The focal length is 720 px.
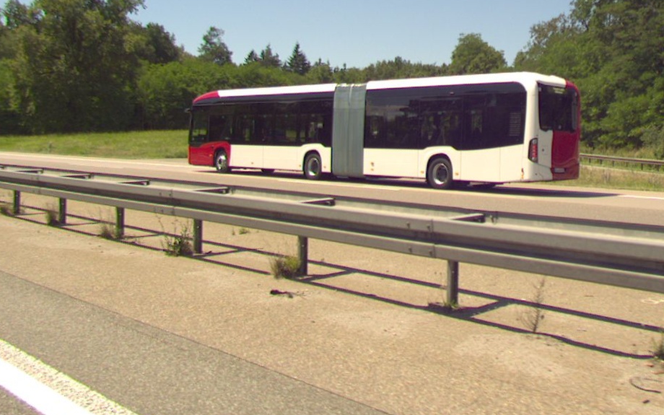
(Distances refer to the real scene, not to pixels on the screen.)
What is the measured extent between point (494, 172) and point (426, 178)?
2394mm

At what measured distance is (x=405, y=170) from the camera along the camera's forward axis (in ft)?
73.4

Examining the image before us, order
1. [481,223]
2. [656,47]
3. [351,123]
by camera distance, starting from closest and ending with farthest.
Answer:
1. [481,223]
2. [351,123]
3. [656,47]

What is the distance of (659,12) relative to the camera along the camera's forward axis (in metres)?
65.7

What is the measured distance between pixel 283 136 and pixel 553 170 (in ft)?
45.7

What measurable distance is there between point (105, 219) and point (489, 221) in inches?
253

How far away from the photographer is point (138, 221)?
1273 centimetres

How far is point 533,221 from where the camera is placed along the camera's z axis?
41.3ft

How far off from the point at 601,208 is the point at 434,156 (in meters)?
6.57

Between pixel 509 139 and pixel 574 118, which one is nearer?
pixel 574 118

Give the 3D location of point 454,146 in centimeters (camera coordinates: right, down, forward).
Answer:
(367, -176, 2121)

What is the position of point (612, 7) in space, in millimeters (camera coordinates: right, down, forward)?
(28611, -19643, 68718)

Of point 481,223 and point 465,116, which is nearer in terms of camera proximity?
point 481,223

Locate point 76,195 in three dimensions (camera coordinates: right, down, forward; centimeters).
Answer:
(-342, -20, 1065)

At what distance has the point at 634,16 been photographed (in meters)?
66.4

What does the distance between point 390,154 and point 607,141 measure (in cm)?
730

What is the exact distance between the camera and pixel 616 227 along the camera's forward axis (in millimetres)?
11725

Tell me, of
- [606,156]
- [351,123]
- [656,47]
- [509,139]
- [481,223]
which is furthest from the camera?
[656,47]

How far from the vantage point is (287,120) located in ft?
97.0

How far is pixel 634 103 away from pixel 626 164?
1731 mm

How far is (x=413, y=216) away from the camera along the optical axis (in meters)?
13.3

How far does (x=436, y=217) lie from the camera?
13427 millimetres

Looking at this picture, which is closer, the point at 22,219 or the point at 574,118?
the point at 22,219
